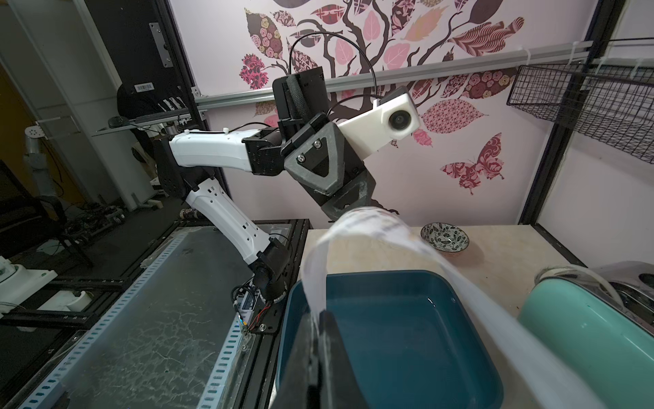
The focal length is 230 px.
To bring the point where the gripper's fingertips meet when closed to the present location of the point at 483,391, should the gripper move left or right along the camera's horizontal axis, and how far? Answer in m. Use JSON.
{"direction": "right", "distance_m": 0.264}

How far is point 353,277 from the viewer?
1.787 feet

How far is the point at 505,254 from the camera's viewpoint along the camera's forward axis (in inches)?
24.71

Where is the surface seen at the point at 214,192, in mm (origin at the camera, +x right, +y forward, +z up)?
(-226, 495, 9)

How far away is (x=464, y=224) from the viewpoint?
0.813 m

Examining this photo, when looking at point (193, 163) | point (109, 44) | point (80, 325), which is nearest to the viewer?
point (193, 163)

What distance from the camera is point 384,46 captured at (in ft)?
2.016

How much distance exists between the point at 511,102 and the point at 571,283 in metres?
0.470

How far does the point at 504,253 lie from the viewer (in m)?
0.631

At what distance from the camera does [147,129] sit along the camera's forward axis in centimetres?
82.7

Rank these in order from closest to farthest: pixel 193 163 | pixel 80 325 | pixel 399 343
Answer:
1. pixel 193 163
2. pixel 399 343
3. pixel 80 325

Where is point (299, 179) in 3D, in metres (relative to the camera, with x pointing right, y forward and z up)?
(-0.019, 0.218, 0.015)

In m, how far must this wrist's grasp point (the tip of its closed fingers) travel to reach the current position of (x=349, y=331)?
0.470

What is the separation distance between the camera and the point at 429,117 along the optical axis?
678 mm

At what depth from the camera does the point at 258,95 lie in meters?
0.701

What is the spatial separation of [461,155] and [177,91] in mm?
984

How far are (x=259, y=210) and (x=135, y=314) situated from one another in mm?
460

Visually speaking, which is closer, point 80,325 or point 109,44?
point 80,325

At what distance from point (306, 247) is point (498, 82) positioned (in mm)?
699

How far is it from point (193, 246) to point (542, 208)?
3.779ft

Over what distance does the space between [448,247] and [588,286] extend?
328 mm

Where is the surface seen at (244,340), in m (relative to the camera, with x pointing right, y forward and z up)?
(-0.168, 0.515, -0.302)

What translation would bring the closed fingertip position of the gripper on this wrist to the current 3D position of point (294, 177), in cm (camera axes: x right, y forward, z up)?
(-2.4, 12.9, 6.8)

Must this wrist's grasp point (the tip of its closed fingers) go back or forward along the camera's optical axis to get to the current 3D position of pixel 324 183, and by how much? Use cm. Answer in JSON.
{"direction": "forward", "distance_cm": 9.5}

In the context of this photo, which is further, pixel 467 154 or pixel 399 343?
pixel 467 154

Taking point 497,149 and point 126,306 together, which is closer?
point 126,306

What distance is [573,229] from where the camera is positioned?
60.7 centimetres
